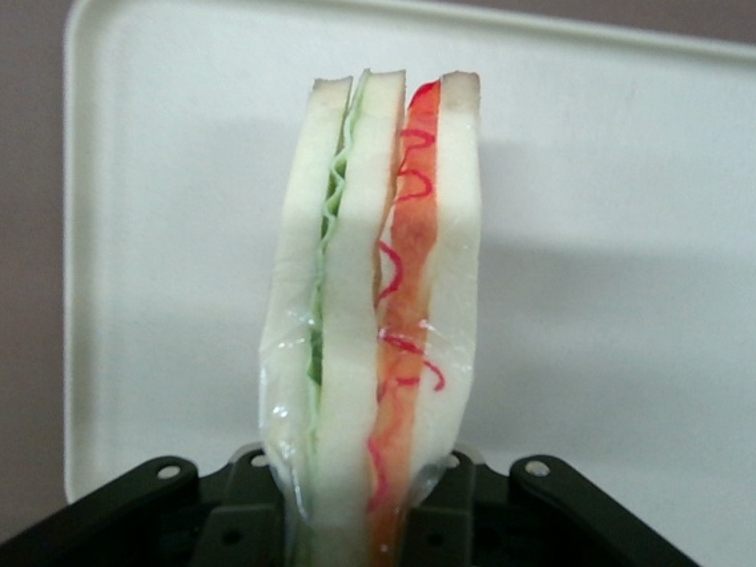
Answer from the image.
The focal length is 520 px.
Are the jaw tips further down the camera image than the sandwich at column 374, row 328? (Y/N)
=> Y
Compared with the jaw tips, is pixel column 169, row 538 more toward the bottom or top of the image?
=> bottom
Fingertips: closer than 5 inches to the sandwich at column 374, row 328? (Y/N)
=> Y
